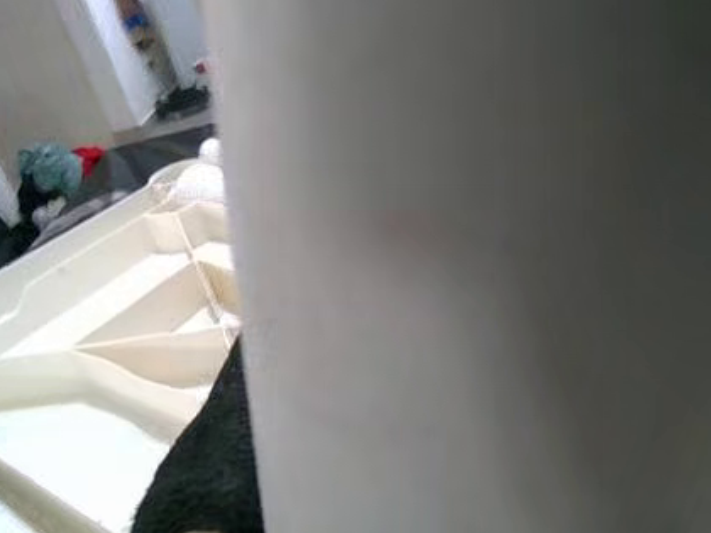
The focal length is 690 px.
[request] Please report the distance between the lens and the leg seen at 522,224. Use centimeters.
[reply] The depth is 4.7 centimeters.
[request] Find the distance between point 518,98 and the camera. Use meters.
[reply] Approximately 0.045 meters.
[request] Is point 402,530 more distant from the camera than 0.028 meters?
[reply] Yes.
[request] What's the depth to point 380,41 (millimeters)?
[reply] Looks like 47 millimeters.
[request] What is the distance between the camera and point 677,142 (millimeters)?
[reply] Depth: 44 millimeters.
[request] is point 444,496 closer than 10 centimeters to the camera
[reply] Yes.
